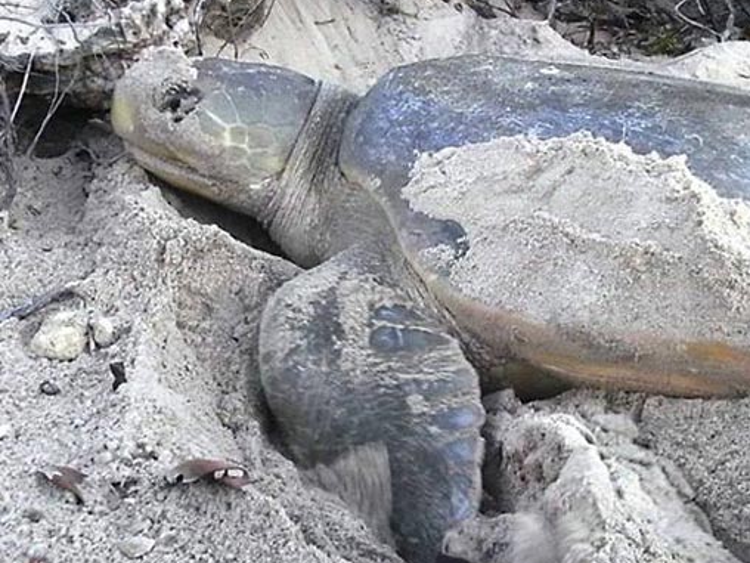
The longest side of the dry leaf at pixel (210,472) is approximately 8 centimetres.
